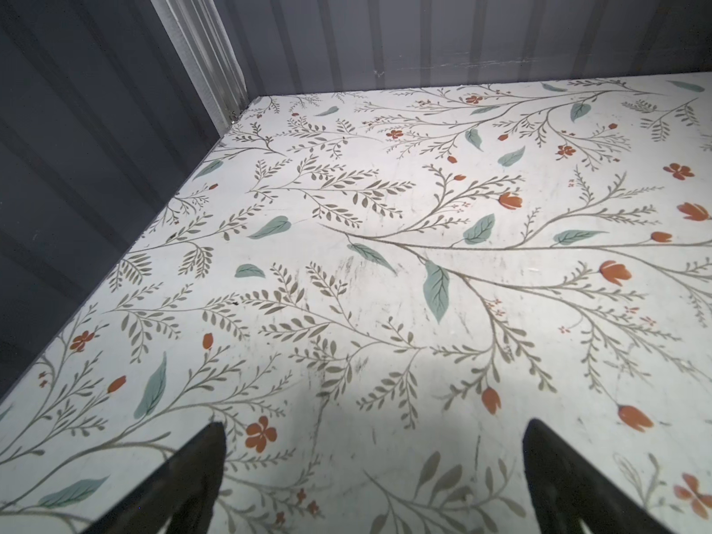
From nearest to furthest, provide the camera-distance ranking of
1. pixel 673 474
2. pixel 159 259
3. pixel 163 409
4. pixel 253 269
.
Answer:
1. pixel 673 474
2. pixel 163 409
3. pixel 253 269
4. pixel 159 259

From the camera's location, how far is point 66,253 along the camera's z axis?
0.272 meters

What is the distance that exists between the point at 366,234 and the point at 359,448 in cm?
12.4

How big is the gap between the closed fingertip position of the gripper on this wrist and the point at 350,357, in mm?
66

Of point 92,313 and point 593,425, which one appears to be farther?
point 92,313

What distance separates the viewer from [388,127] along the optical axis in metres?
0.292

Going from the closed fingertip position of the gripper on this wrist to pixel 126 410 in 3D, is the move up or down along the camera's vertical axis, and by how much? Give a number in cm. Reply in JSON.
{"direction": "down", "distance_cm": 1.9}

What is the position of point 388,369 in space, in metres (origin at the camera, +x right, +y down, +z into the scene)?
(0.017, 0.049, 0.152)

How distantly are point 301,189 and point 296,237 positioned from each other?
5.3 cm

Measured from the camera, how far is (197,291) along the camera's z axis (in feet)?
0.678

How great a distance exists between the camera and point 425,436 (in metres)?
0.131

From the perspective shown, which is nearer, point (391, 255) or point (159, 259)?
point (391, 255)

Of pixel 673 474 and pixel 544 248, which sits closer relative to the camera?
pixel 673 474

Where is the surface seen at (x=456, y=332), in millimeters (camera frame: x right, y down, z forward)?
(54, 32, 156)

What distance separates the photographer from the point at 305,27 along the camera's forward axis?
0.359 meters

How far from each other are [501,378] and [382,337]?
0.061 m

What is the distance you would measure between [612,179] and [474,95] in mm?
157

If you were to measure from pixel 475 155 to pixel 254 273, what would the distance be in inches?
7.58

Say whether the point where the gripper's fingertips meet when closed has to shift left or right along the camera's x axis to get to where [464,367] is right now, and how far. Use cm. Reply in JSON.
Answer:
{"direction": "right", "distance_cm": 4.9}

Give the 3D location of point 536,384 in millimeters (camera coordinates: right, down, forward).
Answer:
(84, 51, 134)

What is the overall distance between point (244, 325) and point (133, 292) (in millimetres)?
94

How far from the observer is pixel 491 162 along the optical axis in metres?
0.234

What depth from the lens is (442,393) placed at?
0.458 ft

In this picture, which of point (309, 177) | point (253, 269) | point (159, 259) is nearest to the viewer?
point (253, 269)

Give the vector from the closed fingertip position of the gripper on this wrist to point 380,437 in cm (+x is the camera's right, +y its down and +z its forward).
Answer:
(0.6, 2.0, 4.0)

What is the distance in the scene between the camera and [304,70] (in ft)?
1.297

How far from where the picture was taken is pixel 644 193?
0.189 m
